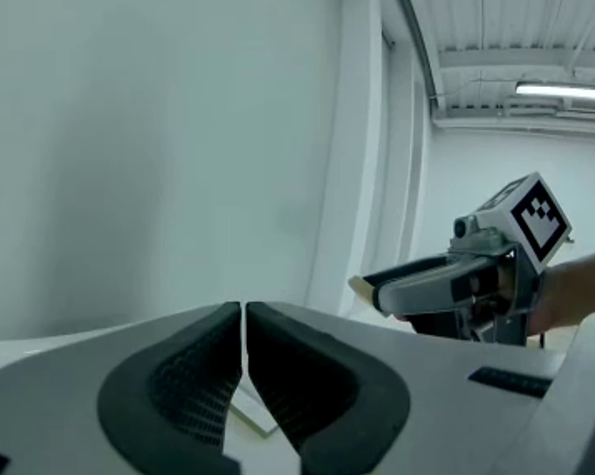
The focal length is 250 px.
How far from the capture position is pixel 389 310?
21.7cm

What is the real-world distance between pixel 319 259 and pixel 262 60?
89.2cm

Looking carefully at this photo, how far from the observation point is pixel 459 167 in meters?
3.589

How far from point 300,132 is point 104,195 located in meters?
0.746

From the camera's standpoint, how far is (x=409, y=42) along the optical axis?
177.3cm

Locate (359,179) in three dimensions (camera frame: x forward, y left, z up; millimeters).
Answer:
(1119, -281, 253)

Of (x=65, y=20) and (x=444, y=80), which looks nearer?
(x=65, y=20)

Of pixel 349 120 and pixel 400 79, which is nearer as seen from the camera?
pixel 349 120

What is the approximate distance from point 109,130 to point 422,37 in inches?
103.10

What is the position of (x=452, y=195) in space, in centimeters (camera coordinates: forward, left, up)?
(367.6, -238.1, 54.1)

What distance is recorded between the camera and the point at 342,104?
3.659ft

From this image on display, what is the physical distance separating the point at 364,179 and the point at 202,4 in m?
0.931

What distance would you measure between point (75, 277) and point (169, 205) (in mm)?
254

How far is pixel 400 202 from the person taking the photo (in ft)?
6.440

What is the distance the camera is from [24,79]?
0.196 metres

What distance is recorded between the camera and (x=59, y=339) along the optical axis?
0.867 feet

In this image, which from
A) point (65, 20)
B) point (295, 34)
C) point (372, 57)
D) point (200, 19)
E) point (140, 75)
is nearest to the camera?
point (65, 20)

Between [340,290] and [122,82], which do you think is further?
[340,290]

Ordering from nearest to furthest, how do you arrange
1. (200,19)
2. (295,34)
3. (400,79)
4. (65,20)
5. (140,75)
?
(65,20), (140,75), (200,19), (295,34), (400,79)

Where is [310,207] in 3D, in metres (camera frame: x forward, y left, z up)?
(1.109, -0.060, 0.129)

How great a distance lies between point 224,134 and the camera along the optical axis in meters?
0.607

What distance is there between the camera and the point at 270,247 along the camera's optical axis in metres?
0.918

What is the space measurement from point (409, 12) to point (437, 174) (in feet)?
8.690
